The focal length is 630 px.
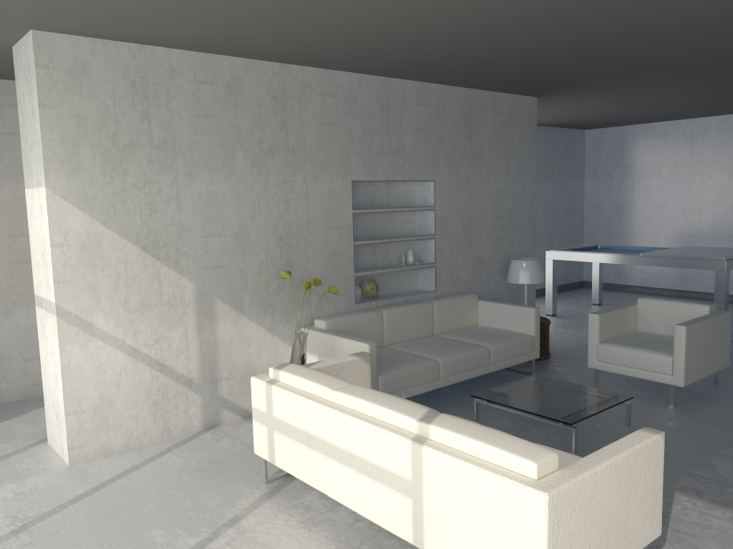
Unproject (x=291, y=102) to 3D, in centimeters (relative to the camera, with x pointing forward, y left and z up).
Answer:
(457, 54, 124)

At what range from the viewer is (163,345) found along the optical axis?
410 cm

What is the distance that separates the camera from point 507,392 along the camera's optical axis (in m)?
4.33

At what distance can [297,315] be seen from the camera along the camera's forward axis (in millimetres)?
4747

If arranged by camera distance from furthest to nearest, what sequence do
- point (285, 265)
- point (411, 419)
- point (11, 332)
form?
1. point (11, 332)
2. point (285, 265)
3. point (411, 419)

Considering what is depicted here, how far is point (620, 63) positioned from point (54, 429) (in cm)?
472

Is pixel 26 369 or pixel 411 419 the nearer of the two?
pixel 411 419

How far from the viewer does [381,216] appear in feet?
18.0

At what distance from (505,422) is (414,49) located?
2.57 metres

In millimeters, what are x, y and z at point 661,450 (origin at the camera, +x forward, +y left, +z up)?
(2500, -1160, -695)

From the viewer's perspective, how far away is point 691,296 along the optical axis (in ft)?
29.3

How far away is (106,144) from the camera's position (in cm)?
377

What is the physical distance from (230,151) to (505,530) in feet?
10.1

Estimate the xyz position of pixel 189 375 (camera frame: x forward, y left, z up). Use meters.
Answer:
(4.23, 1.18, -0.67)

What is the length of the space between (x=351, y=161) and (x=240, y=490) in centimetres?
263

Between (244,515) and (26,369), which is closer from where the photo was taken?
(244,515)

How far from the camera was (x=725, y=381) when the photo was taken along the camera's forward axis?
5.09m

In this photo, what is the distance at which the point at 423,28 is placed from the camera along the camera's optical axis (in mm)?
3654

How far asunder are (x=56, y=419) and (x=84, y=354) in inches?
19.2

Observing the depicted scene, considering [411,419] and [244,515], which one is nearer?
[411,419]

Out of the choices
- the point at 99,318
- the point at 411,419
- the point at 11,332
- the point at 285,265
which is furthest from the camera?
the point at 11,332

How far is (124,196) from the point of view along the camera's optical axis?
3.86 meters

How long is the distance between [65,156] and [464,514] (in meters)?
2.92
